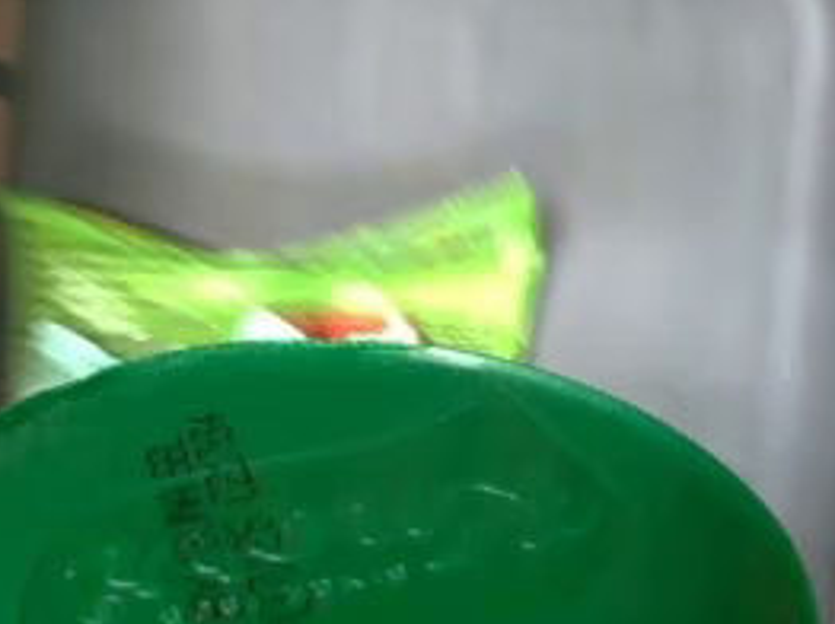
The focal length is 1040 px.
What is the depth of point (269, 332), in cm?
25.4
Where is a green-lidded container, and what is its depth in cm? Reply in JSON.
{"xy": [323, 590], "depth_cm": 6.8}
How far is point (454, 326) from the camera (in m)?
0.26
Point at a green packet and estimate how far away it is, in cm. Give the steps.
Location: (272, 281)
Opposite edges: (6, 294), (544, 267)
Apparent size = sqrt((544 - 6)^2 + (294 - 267)^2) = 539 px
Real size ≈ 14.4 cm
Depth = focal length * real size / apparent size = 1040 * 14.4 / 539 = 27.8 cm
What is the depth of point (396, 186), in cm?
28.1
